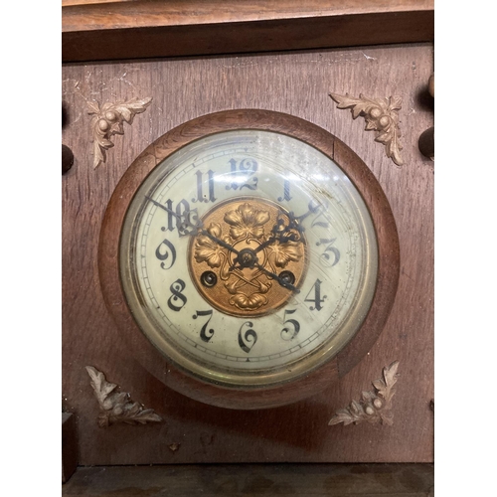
What is the depth value of the carved wooden corner ornament seen at (117,404)? Answer in a sentence.
Answer:
The depth of the carved wooden corner ornament seen at (117,404) is 17.5 in.
So how far away from us is point (336,175) in this picture? Answer in a sentence.
Answer:
The distance from the camera to point (336,175) comes out to 17.3 in.
Distance of the clock dial seen at (248,257) relative to the carved wooden corner ornament seen at (117,404)? Answer in a sentence.
Answer:
As the crow flies, the carved wooden corner ornament seen at (117,404) to the clock dial seen at (248,257) is 5.1 in.
In the actual world, point (303,211) is how far from point (336,175)? Answer in a sentence.
Answer:
The distance from point (303,211) to point (336,175) is 1.3 in.
